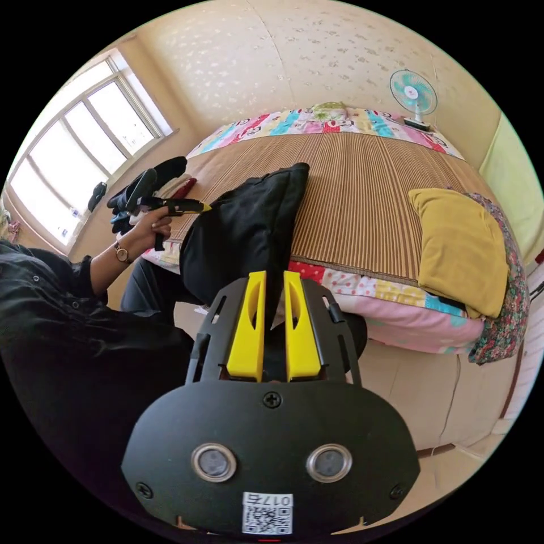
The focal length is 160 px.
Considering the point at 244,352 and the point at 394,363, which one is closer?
the point at 244,352

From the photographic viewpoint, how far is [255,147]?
648 millimetres

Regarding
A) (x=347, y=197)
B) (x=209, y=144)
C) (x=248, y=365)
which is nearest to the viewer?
(x=248, y=365)

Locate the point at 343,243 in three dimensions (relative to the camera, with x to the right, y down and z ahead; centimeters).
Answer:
(15.1, -7.1, 30.7)

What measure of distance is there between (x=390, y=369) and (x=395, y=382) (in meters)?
0.077

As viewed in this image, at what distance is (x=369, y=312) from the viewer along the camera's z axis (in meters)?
0.255

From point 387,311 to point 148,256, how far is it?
73.6cm

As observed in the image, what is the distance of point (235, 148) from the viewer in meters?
0.720

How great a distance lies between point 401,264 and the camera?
253mm

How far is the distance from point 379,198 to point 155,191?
814mm

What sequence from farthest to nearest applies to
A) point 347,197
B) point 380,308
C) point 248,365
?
point 347,197 → point 380,308 → point 248,365

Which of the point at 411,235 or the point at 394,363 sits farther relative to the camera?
the point at 394,363

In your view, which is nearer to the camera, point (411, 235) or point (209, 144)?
point (411, 235)

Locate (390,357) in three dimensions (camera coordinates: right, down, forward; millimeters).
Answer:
(587, 391, 596)

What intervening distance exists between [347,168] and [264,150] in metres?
0.419

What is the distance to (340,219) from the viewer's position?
0.333 meters

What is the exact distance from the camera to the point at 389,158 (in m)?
0.391

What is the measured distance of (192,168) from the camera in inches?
31.27

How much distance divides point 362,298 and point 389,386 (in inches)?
27.58

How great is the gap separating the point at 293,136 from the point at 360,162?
1.421 ft

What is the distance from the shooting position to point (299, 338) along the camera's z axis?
72mm

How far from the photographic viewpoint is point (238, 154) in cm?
66.0

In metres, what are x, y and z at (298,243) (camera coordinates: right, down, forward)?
(0.059, -0.075, 0.334)
